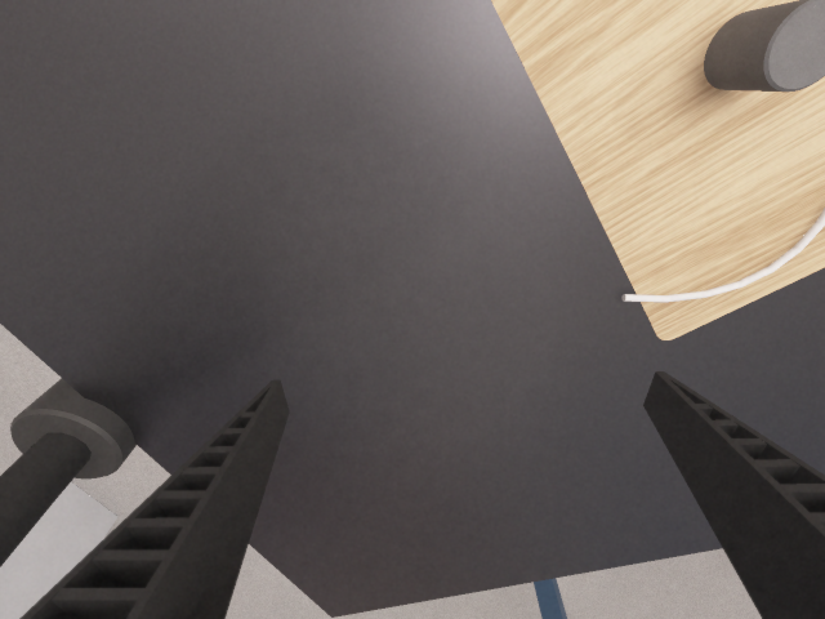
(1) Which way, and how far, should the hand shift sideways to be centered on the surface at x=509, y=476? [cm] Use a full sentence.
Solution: The arm's lateral step to align the jaws with the surface at x=509, y=476 is 8.0 centimeters to the right.
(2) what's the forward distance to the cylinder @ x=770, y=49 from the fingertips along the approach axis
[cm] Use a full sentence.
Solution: The approach depth from the fingertips to the cylinder @ x=770, y=49 is about 12.1 centimeters.
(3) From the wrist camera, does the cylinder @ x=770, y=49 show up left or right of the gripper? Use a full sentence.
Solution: Horizontally, the cylinder @ x=770, y=49 is offset from the gripper to the right.
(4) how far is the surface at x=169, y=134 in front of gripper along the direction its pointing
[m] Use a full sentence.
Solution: In the gripper's forward direction, the gap from the tips to the surface at x=169, y=134 measures 0.160 meters.
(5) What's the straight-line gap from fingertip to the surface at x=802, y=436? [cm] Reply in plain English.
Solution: Straight-line range from the fingertips to the surface at x=802, y=436: 42.9 centimeters.
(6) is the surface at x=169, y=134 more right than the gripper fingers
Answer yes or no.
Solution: No
